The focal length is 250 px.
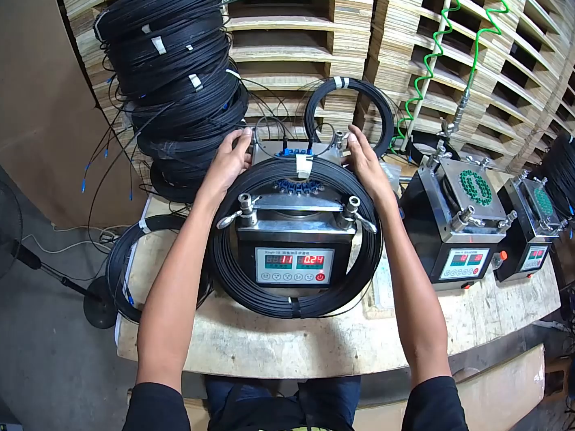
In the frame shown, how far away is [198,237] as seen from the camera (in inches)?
13.65

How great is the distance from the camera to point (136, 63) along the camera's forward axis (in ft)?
1.26

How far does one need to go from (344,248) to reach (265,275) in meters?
0.16

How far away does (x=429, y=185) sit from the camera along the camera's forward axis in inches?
21.12

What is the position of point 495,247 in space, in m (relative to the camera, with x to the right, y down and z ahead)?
(0.572, 0.078, 0.497)

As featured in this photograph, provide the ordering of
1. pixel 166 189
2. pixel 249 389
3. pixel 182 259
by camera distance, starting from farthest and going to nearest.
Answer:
pixel 166 189 → pixel 249 389 → pixel 182 259

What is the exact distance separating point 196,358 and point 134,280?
27.8cm

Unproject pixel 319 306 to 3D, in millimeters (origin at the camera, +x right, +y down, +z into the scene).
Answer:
(65, 177, 460)

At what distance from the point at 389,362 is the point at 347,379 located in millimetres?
128

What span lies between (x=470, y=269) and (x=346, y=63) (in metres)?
0.73

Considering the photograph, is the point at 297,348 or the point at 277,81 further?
the point at 277,81

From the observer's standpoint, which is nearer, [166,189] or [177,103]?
[177,103]

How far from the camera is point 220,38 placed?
0.47 m

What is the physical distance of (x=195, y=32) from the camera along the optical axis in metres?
0.39

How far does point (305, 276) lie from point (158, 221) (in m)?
0.47

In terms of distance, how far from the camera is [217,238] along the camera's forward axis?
409 mm

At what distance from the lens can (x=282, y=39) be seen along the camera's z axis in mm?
768

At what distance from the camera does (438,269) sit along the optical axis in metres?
0.50

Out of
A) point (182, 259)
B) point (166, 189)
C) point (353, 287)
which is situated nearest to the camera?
point (182, 259)

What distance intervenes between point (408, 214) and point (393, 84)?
48.1cm

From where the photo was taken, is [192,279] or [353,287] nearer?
[192,279]

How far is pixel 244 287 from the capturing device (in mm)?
442

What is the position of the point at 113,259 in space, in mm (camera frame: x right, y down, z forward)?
(-475, 117, 554)
